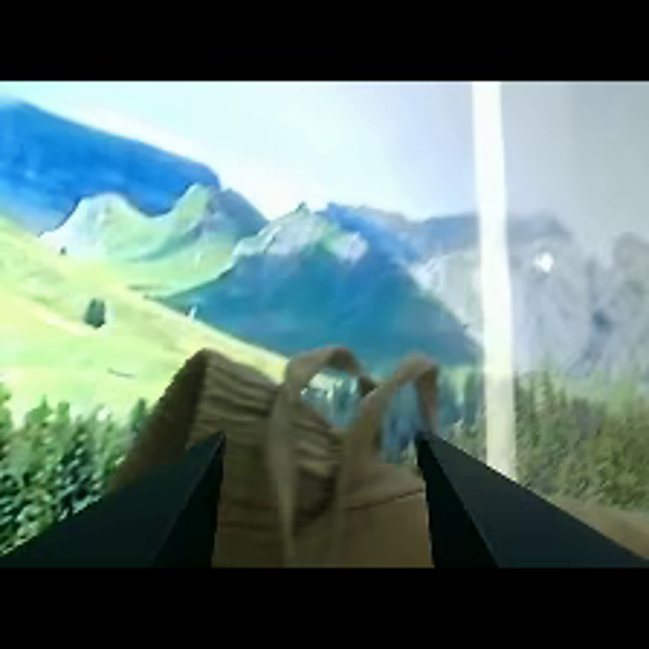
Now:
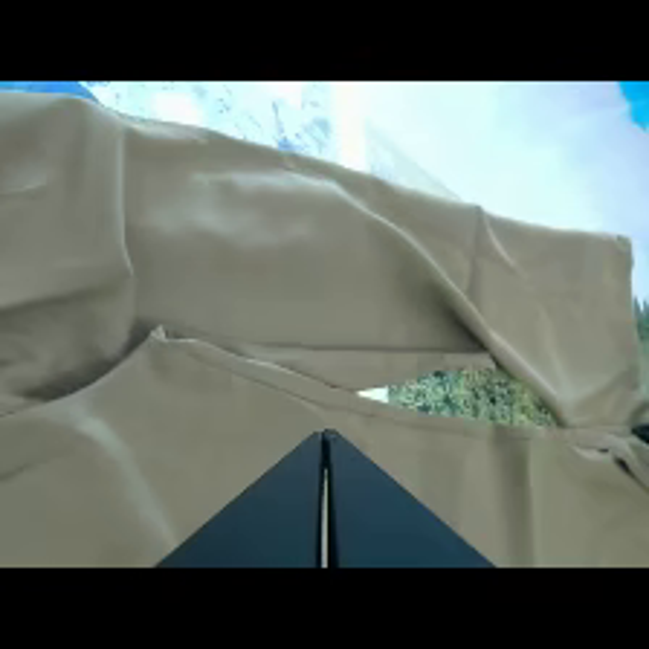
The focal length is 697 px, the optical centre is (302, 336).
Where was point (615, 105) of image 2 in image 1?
out of view
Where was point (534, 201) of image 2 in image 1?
out of view
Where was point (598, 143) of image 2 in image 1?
out of view
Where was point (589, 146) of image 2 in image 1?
out of view
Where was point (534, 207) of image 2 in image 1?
out of view
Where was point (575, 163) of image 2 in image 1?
out of view
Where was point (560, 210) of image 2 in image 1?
out of view
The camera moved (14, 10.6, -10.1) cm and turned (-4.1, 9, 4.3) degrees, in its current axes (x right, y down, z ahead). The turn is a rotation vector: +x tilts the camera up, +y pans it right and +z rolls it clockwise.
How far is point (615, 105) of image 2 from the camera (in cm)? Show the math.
Same point in image 1: out of view, so can't triangulate
Estimated depth ≈ 96.0 cm
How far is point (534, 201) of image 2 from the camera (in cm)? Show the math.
Same point in image 1: out of view, so can't triangulate
Estimated depth ≈ 77.8 cm
